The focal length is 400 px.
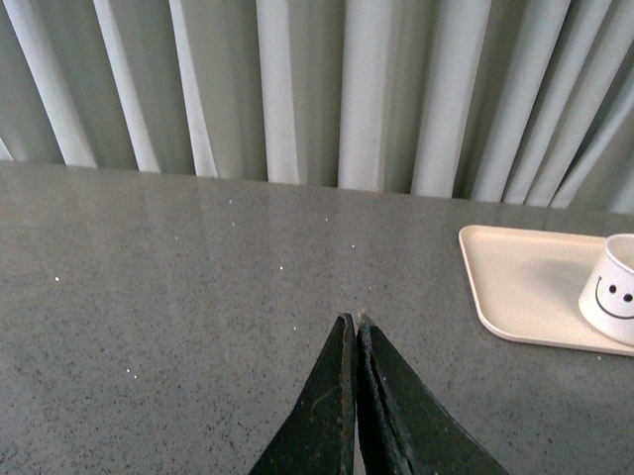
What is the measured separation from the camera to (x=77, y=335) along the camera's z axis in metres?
0.399

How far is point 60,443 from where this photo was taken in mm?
304

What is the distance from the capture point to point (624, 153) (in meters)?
0.612

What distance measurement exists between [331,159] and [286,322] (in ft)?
1.233

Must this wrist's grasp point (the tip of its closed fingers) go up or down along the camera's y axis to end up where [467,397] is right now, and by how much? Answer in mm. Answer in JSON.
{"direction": "down", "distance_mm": 114}

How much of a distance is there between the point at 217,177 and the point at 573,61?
0.572 metres

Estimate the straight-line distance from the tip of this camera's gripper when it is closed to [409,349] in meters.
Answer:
0.313

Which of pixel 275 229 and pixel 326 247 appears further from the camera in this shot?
pixel 275 229

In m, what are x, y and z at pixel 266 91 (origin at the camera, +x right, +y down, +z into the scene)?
(-0.077, -0.238, 0.617)

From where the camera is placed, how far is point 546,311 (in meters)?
0.442

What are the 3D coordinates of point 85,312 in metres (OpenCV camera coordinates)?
(-0.252, 0.076, 0.429)

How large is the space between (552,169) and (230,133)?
53.2 centimetres

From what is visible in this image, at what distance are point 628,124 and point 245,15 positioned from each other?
586 millimetres

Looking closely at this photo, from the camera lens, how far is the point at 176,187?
69.6 centimetres

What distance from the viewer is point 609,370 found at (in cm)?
37.4

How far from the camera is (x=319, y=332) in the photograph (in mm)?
409

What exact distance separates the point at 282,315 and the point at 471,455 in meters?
0.379

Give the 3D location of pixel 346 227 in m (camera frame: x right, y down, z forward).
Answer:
(0.045, -0.024, 0.592)

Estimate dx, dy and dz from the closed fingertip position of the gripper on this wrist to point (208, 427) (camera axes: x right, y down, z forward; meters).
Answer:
(-0.096, 0.128, 0.215)

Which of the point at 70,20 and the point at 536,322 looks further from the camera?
the point at 70,20

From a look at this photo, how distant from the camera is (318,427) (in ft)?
0.207

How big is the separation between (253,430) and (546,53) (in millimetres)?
567

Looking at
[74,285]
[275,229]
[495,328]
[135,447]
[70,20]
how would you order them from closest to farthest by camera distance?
[135,447], [495,328], [74,285], [275,229], [70,20]

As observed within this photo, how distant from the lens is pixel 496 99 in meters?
0.590

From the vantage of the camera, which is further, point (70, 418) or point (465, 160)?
point (465, 160)

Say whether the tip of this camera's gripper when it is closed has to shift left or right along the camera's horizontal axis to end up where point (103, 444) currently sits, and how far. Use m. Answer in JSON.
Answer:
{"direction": "left", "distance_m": 0.174}

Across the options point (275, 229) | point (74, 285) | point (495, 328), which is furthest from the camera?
point (275, 229)
